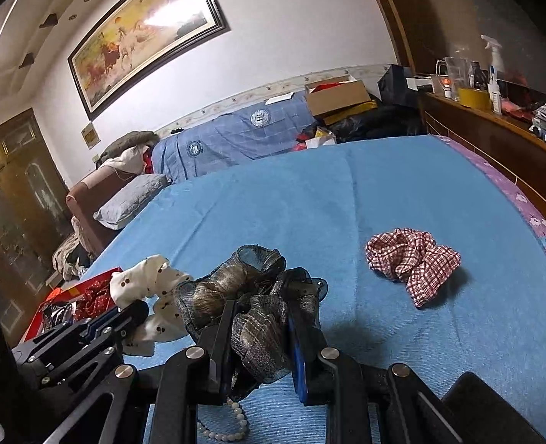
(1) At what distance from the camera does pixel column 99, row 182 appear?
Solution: 5.0 ft.
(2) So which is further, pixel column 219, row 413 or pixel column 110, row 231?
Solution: Pixel column 110, row 231.
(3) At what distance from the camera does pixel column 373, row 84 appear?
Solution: 4.6 ft.
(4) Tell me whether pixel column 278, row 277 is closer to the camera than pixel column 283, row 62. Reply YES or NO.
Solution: YES.
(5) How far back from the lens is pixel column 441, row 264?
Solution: 0.6 ft.
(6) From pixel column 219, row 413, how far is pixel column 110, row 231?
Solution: 6.4 ft.
